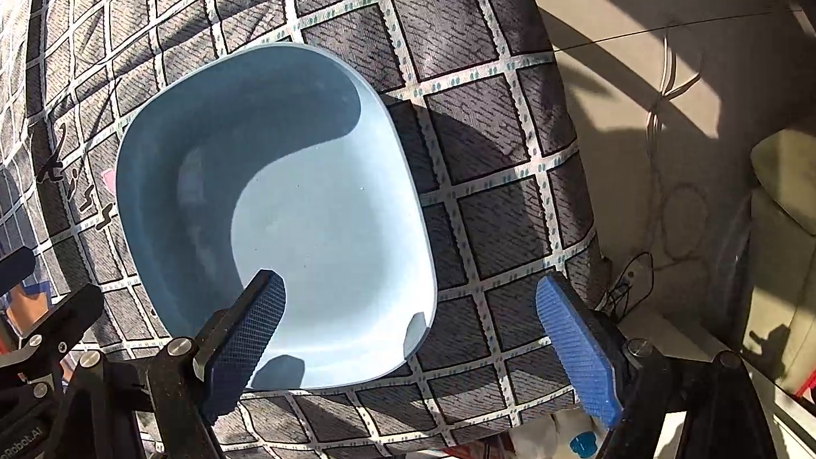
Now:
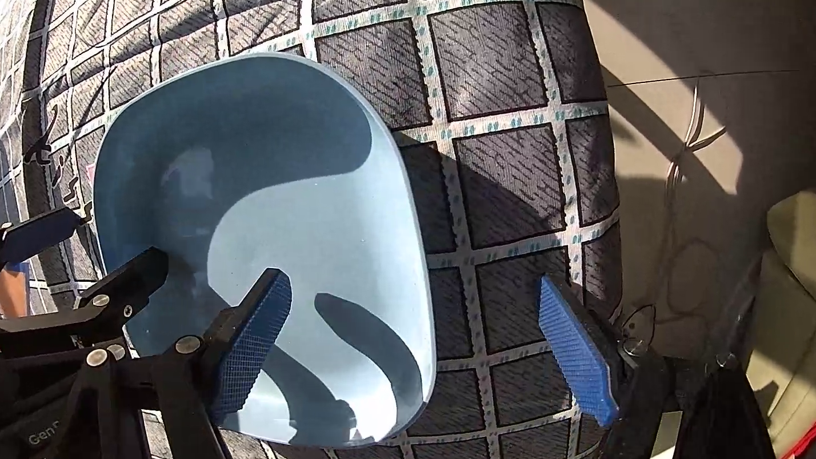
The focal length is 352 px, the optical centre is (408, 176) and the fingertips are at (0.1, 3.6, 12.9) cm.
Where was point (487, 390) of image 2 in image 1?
[486, 315]
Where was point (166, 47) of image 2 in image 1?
[167, 54]
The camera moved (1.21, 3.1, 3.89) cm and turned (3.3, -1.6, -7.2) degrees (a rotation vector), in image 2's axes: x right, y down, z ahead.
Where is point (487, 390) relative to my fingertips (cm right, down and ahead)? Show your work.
In image 1: (486, 315)
Lens distortion: too large to triangulate
Estimated depth ≈ 15.6 cm
Right of the camera ≈ 4.1 cm
Down from the camera ≈ 11.2 cm
Offset = (right, down, depth) − fingertips = (4.1, 11.2, 15.6) − (0.1, 3.6, 12.9) = (4.0, 7.6, 2.7) cm
Between the fingers? no
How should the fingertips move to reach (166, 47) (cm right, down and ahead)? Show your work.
In image 1: (167, 54)
Lens distortion: too large to triangulate
Estimated depth ≈ 16.6 cm
Right of the camera ≈ -14.7 cm
Down from the camera ≈ -7.8 cm
Offset = (right, down, depth) − fingertips = (-14.7, -7.8, 16.6) − (0.1, 3.6, 12.9) = (-14.8, -11.4, 3.7) cm
Between the fingers? no
